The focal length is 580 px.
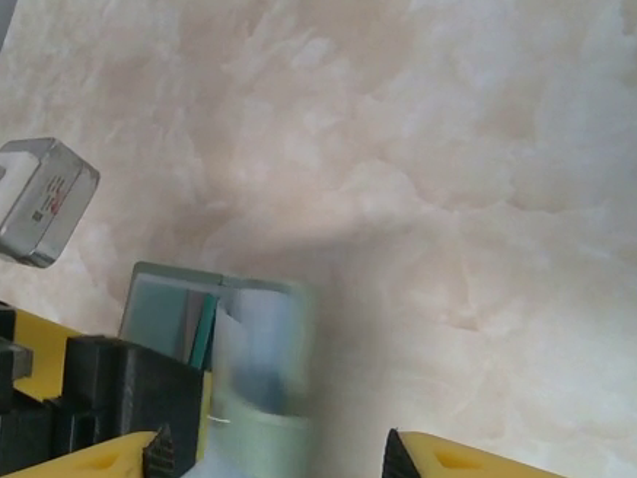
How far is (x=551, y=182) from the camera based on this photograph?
19.3 centimetres

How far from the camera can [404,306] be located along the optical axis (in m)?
0.213

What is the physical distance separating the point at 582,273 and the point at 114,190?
261 mm

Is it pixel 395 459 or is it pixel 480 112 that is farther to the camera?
pixel 480 112

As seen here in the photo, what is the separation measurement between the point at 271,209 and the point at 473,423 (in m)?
0.126

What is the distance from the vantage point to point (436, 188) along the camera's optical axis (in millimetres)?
216

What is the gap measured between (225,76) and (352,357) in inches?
6.61

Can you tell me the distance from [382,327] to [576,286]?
0.222 feet

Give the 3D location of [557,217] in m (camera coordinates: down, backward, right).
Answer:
(-0.007, -0.189, 0.076)

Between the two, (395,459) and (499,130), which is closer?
(395,459)

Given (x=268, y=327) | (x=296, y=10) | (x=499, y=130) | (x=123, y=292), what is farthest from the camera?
(x=123, y=292)

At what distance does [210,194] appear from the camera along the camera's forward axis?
288 millimetres

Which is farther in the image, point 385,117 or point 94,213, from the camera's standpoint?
point 94,213

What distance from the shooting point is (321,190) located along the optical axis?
0.248 metres

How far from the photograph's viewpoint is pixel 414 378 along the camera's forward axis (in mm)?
204

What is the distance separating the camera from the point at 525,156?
20.0cm

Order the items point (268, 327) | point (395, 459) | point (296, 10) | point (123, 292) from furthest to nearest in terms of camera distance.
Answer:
point (123, 292) > point (296, 10) > point (268, 327) > point (395, 459)

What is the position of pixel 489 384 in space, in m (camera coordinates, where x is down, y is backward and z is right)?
(0.047, -0.189, 0.055)

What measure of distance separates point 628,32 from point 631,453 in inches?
5.06

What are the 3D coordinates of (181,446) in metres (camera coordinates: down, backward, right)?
(0.074, -0.199, -0.049)

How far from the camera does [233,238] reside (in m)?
0.272

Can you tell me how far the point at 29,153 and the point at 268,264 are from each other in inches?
4.34

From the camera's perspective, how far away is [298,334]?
8.99 inches
